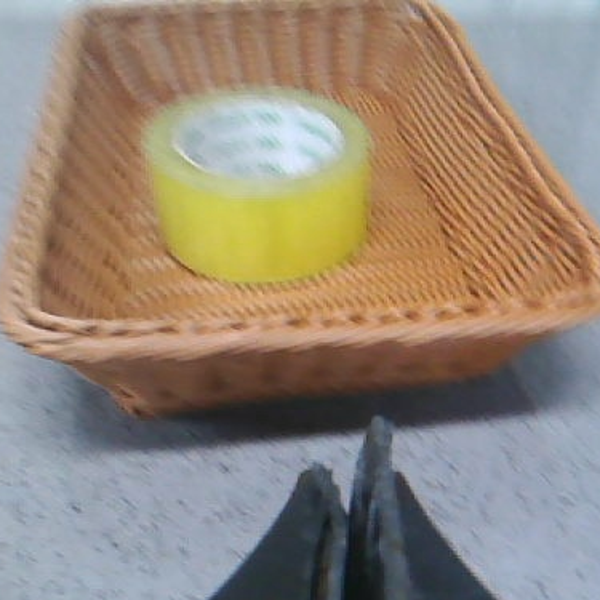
Q: Set the gripper width for the tape: how wide is it? I need it in centimeters. Just the number.
A: 10.3
Q: What distance separates the brown wicker basket from the camera? I need it in centimeters. Just the number.
A: 37.4
Q: Report the point-to-point distance between the brown wicker basket seen at (520, 240) and the tape seen at (258, 183). I need it in centimeters. Just the number.
A: 12.6
